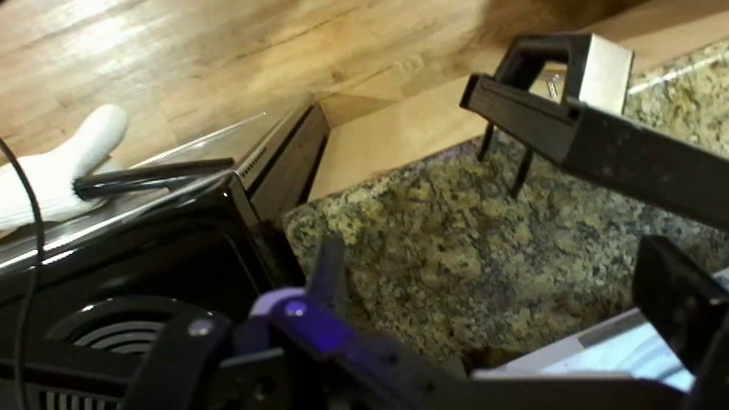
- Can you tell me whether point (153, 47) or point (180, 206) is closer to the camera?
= point (180, 206)
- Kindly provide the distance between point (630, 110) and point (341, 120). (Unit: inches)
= 36.5
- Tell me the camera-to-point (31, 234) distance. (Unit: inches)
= 23.5
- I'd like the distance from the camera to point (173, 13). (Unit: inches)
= 51.6
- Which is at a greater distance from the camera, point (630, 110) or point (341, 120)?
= point (341, 120)
